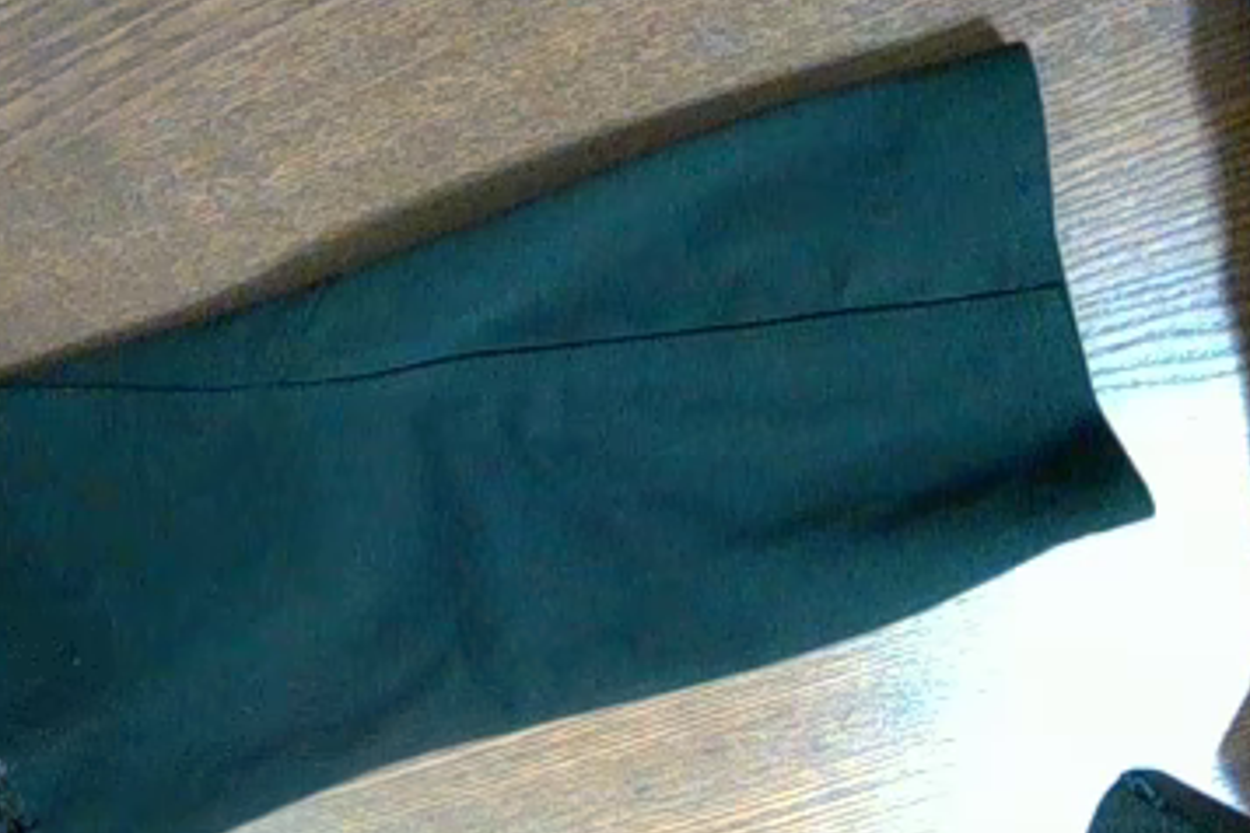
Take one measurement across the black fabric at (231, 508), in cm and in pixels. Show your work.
True size ≈ 13.5 cm
Endpoints: (180, 332), (312, 789)
Size in pixels = √((312 − 180)² + (789 − 332)²) = 476 px
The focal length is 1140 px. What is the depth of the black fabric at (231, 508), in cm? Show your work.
Depth = focal length × true size / size in pixels = 1140 × 13.5 / 476 = 32.3 cm
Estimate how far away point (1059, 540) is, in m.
0.285
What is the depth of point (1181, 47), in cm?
26.0
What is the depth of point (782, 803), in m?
0.314
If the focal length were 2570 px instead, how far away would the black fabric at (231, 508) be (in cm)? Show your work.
Depth = focal length × true size / size in pixels = 2570 × 13.5 / 476 = 72.9 cm
